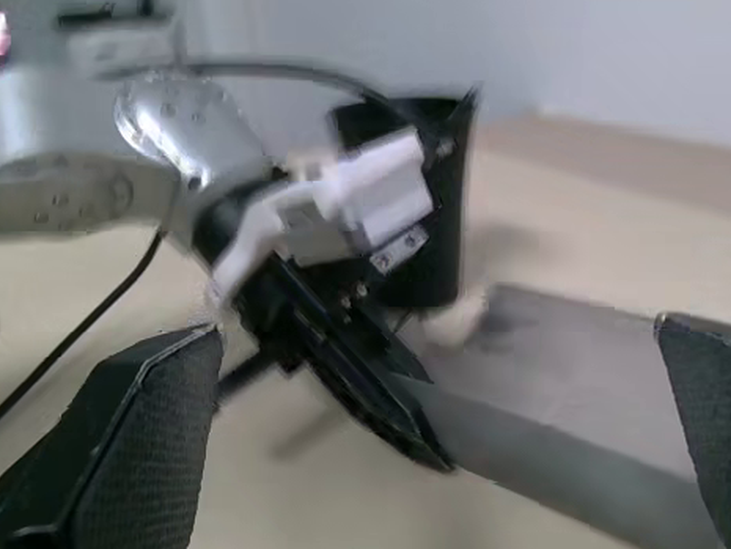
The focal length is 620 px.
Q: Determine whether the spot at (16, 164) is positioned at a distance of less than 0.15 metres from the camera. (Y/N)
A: N
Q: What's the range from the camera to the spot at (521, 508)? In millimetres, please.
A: Close to 221 millimetres.
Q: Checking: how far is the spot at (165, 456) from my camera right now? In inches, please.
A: Depth: 3.0 inches.
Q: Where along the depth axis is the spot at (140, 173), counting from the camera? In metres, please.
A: It's roughly 0.252 metres from the lens.
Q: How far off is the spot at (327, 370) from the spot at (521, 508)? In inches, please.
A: Approximately 3.6 inches.
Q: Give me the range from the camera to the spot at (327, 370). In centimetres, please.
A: Close to 25.2 centimetres.
